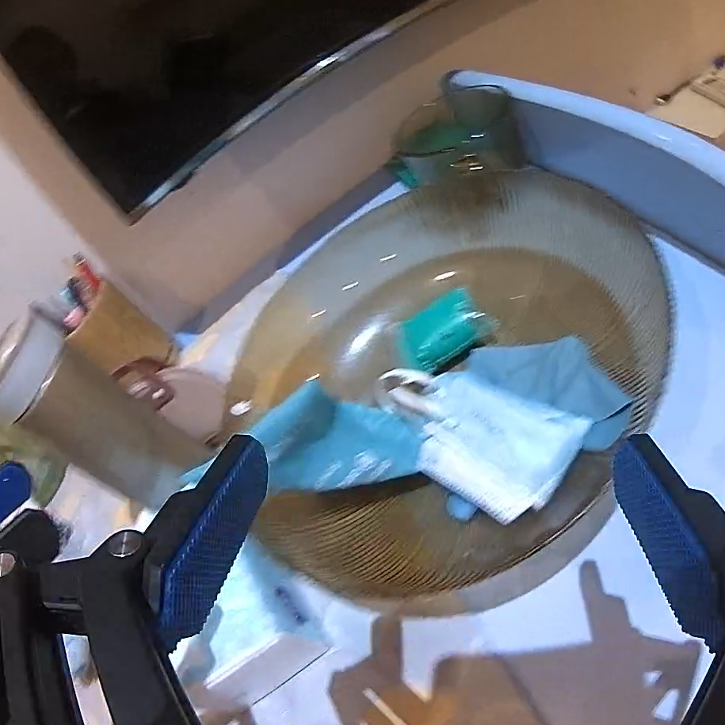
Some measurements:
In the OpenGL convention, where the camera looks down the negative z axis, which object has a z value nearer to zero, the white lid or the small teal packet at (444, 335)?
the white lid
If they were exactly equal in size, which would fill more of the frame: the white lid or the small teal packet at (444, 335)?
the white lid
After turning the image a quarter turn clockwise, would the white face mask sit below or above the white lid?
below
In an unmirrored copy of the camera image, which side of the white lid would the white face mask appear on: left or right?
right
